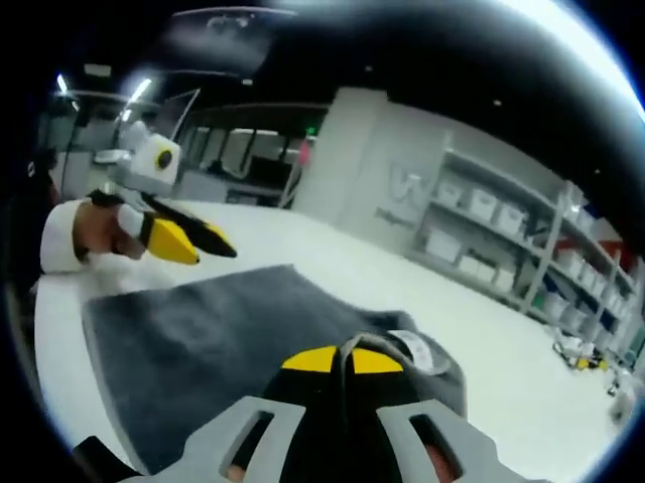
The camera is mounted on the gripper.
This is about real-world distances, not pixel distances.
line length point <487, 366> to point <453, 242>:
2.06 m
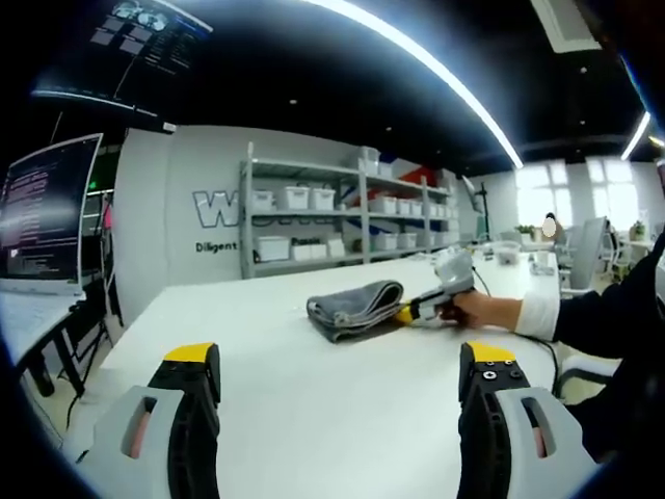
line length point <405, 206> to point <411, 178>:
1.55 m
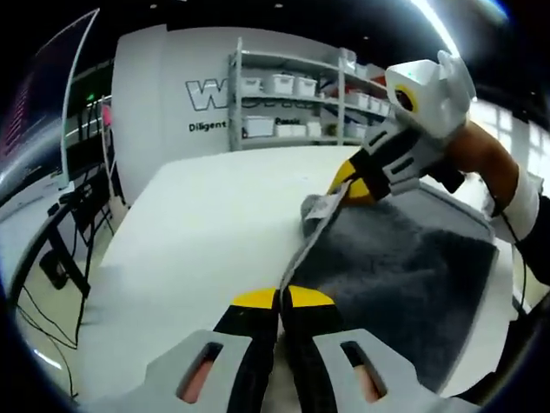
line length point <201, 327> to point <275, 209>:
0.24 m
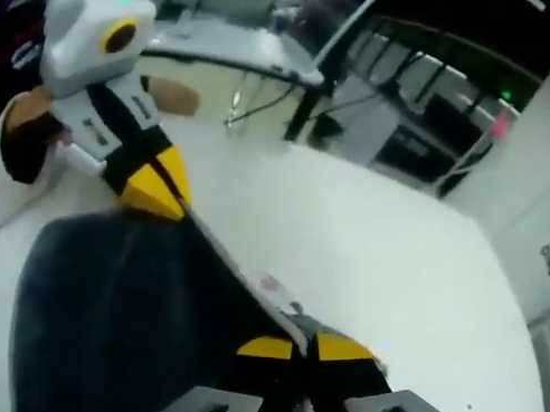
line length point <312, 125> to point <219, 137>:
1.91 m
